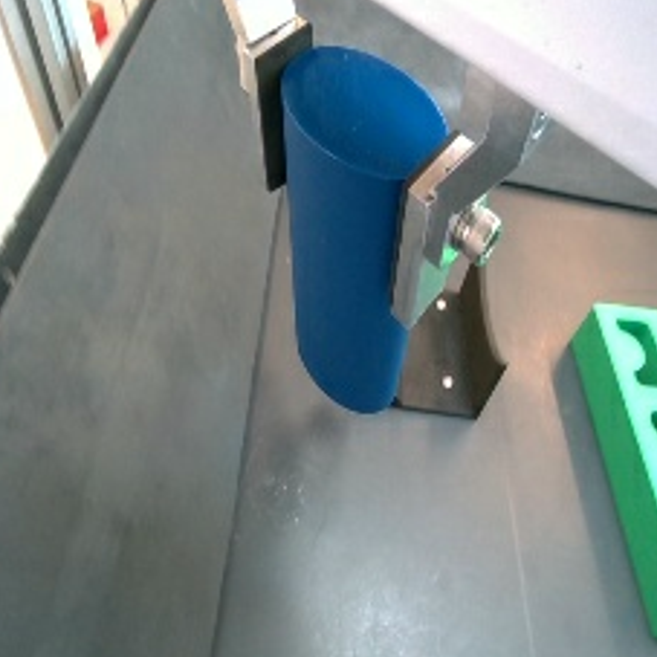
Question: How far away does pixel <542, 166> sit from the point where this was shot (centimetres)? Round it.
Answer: 62 cm

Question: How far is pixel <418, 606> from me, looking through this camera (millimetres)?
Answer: 368 mm

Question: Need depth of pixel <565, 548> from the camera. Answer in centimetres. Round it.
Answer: 40 cm

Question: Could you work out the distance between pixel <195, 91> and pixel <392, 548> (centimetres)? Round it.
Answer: 40 cm

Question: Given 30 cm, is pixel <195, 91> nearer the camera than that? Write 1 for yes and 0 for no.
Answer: 0

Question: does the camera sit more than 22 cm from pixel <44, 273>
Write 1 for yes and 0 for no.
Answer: 1

